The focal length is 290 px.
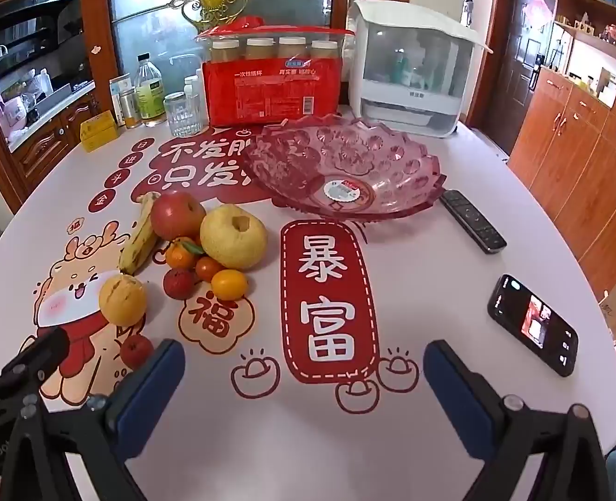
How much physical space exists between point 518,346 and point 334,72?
0.588 m

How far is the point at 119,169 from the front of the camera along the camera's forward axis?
0.471 meters

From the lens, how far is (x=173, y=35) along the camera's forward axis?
54.2 cm

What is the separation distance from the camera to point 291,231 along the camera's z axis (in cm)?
36.0

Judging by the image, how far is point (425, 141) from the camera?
0.574 metres

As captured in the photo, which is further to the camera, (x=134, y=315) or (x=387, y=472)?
(x=134, y=315)

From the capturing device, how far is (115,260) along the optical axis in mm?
316

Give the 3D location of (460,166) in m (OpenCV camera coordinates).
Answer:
(0.315, -0.175, 0.511)

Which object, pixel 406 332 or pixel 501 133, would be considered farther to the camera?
pixel 501 133

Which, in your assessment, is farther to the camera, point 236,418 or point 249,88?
point 249,88

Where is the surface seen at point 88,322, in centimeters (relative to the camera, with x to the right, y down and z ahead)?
(-25.8, 8.2, 25.2)

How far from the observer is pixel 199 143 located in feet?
1.728

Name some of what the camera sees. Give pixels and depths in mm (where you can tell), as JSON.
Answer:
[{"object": "phone", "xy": [533, 325], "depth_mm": 259}, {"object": "table", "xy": [466, 292], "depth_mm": 306}, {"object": "remote control", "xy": [473, 220], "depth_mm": 370}, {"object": "pink glass bowl", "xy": [345, 167]}]

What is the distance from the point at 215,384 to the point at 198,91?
2.031 feet

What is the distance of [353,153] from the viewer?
1.510 feet

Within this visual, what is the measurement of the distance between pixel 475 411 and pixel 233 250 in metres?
0.247

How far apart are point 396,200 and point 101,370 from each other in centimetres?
42.3

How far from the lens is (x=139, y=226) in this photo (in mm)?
311
